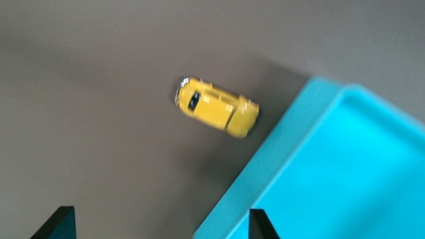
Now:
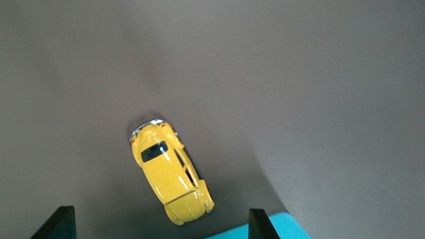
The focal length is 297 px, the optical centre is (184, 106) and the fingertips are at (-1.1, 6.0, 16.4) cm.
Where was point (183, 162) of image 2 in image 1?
[217, 94]
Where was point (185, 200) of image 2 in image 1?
[236, 117]
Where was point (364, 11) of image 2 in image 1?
out of view
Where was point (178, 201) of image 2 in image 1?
[231, 122]
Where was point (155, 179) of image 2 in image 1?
[208, 118]
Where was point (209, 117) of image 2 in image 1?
[214, 54]
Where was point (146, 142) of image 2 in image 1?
[186, 99]
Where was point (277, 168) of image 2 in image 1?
[284, 54]
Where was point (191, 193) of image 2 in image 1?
[235, 110]
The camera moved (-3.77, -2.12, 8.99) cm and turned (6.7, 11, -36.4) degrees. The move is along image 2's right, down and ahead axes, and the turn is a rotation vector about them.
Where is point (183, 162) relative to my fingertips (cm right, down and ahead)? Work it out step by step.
Match in image 1: (217, 94)
Lens distortion: small
With the camera's turn undone = (217, 94) rotated by (-6.7, -11, 36.4) degrees = (153, 131)
Shift in y = 131 − 162 = -31 px
Pixels from centre = 131 − 106 = 25 px
Depth = (focal length × move down − pixels from centre × move ahead) ÷ shift = (297 × (-2.12) − 25 × 8.99) ÷ (-31) = (-629.64 − 224.75) ÷ (-31) = -854.39 ÷ (-31) = 27.6 cm
Right of the camera = (x − centre x) × depth ÷ focal length = (183 − 184) × 27.6 ÷ 297 = -0.1 cm
Down from the camera = (y − centre y) × depth ÷ focal length = (162 − 106) × 27.6 ÷ 297 = 5.2 cm
Offset = (right, down, depth) − fingertips = (-0.1, 5.2, 27.6) − (-1.1, 6.0, 16.4) = (1.0, -0.8, 11.2) cm
Between the fingers? no
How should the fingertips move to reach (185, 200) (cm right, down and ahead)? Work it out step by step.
Match in image 1: (236, 117)
Lens distortion: small
With the camera's turn undone = (236, 117) rotated by (-6.7, -11, 36.4) degrees = (155, 161)
Shift in y = 161 − 200 = -39 px
Pixels from centre = 161 − 106 = 55 px
Depth = (focal length × move down − pixels from centre × move ahead) ÷ shift = (297 × (-2.12) − 55 × 8.99) ÷ (-39) = (-629.64 − 494.45) ÷ (-39) = -1124.09 ÷ (-39) = 28.8 cm
Right of the camera = (x − centre x) × depth ÷ focal length = (185 − 184) × 28.8 ÷ 297 = 0.1 cm
Down from the camera = (y − centre y) × depth ÷ focal length = (200 − 106) × 28.8 ÷ 297 = 9.1 cm
Offset = (right, down, depth) − fingertips = (0.1, 9.1, 28.8) − (-1.1, 6.0, 16.4) = (1.2, 3.1, 12.4) cm
Between the fingers? no
